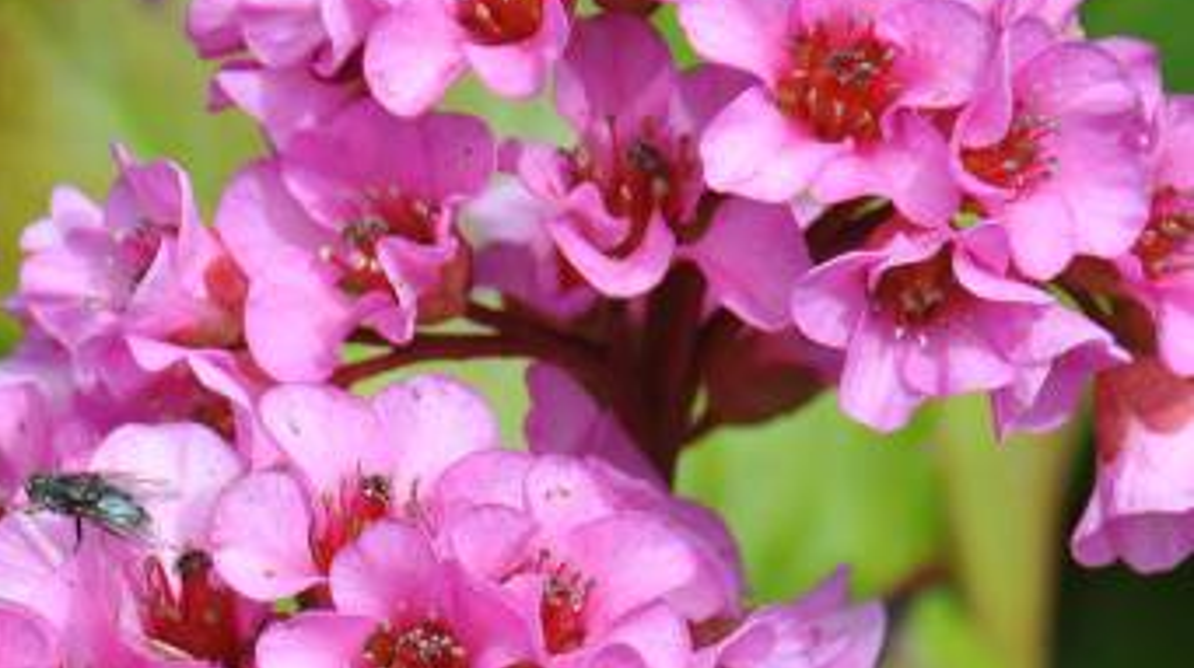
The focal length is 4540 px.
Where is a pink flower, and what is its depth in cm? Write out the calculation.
Location: (947, 330)
Edges: (796, 299), (1118, 361)
Size in pixels = sqrt((1118 - 796)**2 + (361 - 299)**2) = 328 px
Actual size ~ 2.3 cm
Distance = focal length * actual size / size in pixels = 4540 * 2.3 / 328 = 31.8 cm
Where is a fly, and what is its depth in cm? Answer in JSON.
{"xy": [89, 501], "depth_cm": 31.8}
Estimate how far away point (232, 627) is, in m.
0.323
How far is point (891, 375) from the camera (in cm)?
32.6
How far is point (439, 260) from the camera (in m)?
0.334
